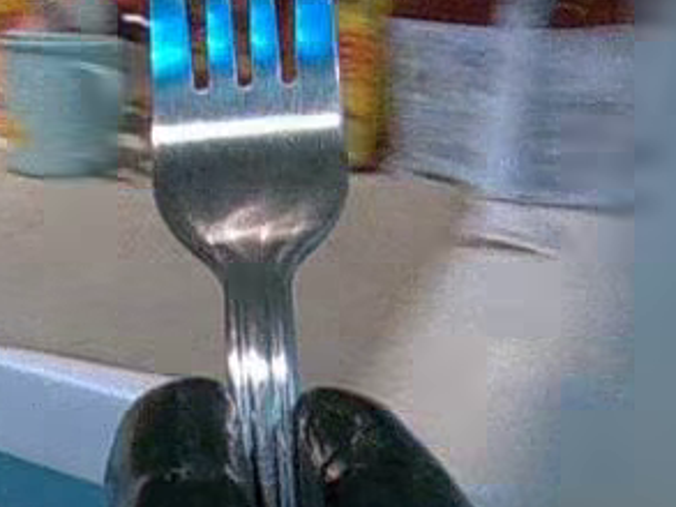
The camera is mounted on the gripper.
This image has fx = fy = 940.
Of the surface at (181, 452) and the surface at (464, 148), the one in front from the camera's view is the surface at (181, 452).
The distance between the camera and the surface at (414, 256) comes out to 45.8 centimetres.
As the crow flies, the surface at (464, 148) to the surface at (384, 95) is 6.4 centimetres.
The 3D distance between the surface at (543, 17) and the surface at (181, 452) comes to 50.1 centimetres.
